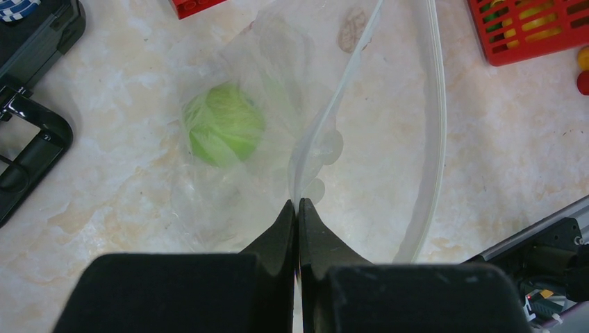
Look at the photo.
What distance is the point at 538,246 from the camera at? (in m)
0.432 meters

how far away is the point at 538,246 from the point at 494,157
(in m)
0.144 meters

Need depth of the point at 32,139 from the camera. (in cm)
27.7 centimeters

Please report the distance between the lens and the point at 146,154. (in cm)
32.0 centimeters

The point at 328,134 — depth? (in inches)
14.5 inches

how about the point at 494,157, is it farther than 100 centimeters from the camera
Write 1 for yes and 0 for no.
0

